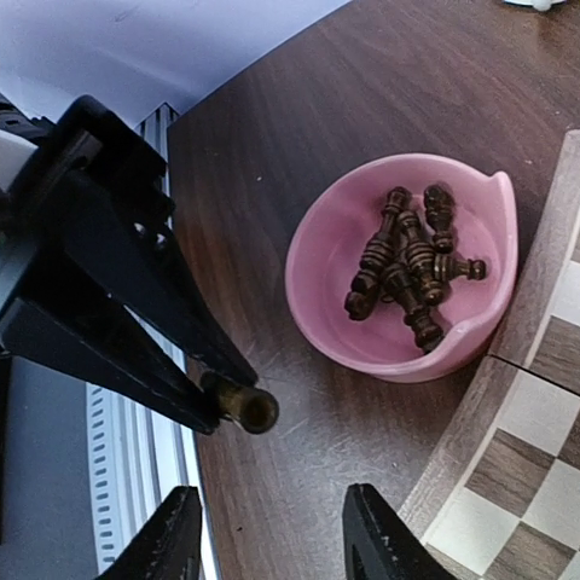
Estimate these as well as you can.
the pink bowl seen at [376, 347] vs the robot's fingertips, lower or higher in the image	higher
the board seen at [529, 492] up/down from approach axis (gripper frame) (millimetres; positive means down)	+44
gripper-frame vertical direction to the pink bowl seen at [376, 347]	down
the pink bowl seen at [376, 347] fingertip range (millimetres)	140
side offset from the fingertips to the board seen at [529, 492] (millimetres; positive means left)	-108
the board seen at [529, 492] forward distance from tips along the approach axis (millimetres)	24
